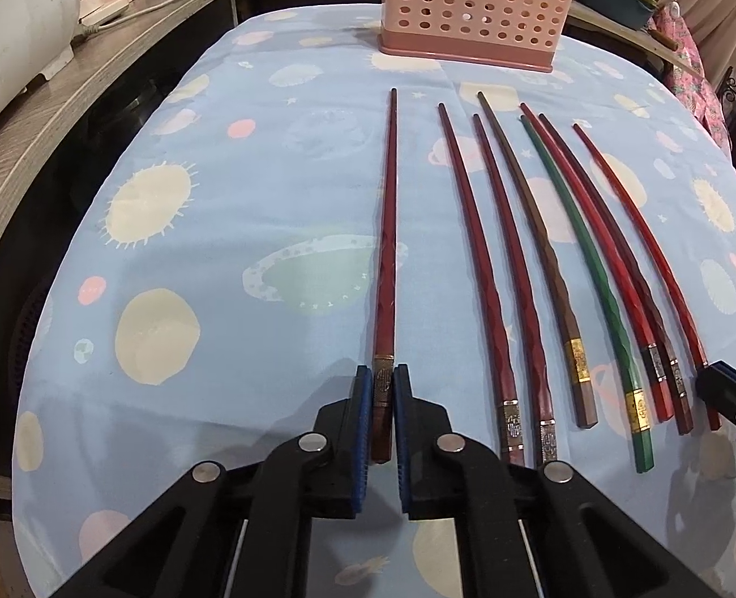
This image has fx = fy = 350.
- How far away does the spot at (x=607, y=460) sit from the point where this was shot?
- 0.112 m
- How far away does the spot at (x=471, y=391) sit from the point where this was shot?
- 0.129 m
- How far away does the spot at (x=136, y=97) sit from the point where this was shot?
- 0.350 m
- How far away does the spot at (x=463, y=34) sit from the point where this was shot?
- 0.242 m
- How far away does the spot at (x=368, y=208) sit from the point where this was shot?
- 0.170 m
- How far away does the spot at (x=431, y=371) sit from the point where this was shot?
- 0.133 m
